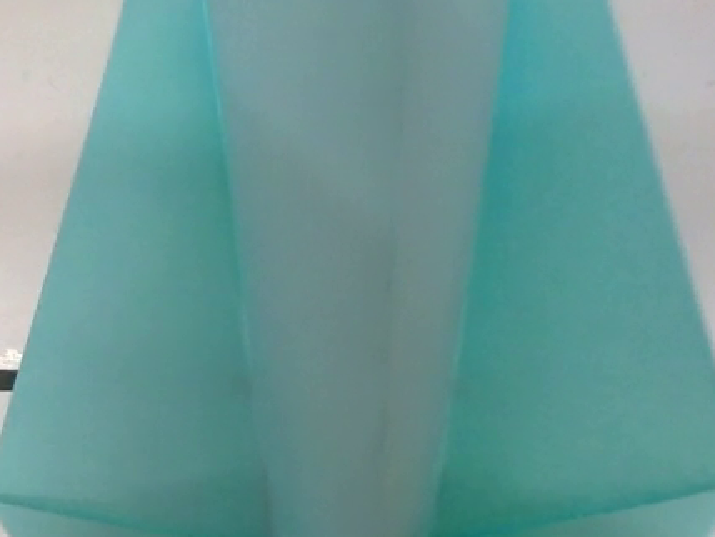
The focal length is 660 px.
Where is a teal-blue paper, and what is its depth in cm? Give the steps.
Position in the image: (292, 139)
Edges: (27, 346), (707, 346)
Size in pixels = 707 − 27 = 680 px
Real size ≈ 12.4 cm
Distance from the camera = focal length × real size / size in pixels = 660 × 12.4 / 680 = 12.0 cm
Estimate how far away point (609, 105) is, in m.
0.115
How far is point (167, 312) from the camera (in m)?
0.122
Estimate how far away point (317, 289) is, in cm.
11.9
